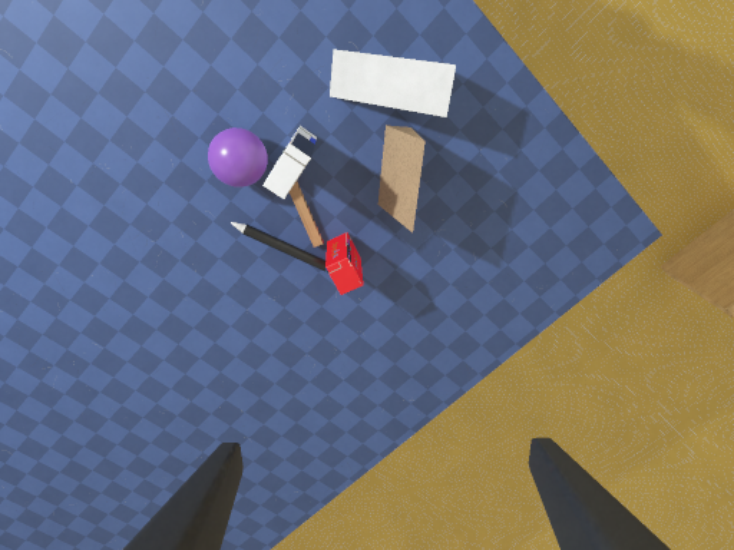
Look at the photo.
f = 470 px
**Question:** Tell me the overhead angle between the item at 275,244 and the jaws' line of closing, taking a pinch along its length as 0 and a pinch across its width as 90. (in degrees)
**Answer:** 30 deg

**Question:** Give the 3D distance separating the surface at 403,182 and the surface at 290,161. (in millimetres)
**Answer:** 128 mm

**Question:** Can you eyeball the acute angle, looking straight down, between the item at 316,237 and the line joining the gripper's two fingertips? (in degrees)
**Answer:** 71 deg

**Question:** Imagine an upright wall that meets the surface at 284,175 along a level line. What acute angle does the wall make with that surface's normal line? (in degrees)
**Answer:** 0 deg

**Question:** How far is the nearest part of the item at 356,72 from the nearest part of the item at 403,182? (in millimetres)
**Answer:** 21 mm

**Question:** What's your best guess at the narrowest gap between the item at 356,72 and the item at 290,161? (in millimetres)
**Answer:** 43 mm

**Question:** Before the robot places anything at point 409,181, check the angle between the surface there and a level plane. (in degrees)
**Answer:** 73 deg

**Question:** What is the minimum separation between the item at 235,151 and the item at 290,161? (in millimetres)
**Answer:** 9 mm

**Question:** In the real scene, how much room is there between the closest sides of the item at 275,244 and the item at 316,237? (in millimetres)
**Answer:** 11 mm

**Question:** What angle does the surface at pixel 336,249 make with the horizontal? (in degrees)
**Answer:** 90 deg

